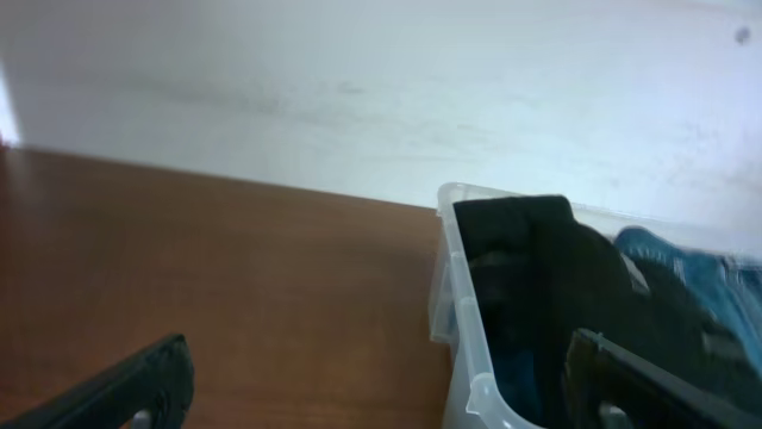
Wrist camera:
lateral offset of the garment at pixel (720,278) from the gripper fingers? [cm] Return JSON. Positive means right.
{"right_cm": 32.2}
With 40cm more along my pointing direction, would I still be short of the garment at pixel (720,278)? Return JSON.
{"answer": false}
